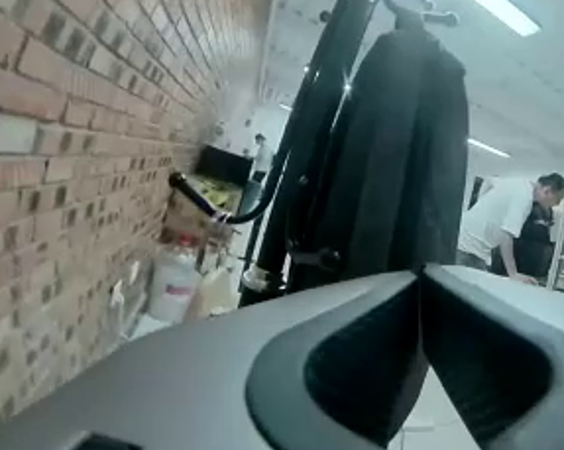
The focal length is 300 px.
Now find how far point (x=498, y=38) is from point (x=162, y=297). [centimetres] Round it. Approx. 344 centimetres
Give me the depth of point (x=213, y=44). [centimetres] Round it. Approx. 137 centimetres
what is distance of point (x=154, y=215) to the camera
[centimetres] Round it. Approx. 171 centimetres
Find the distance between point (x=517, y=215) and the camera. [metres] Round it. Approx. 1.62 metres
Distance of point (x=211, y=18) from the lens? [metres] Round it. Approx. 1.14 metres
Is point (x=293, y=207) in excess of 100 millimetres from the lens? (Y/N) Y
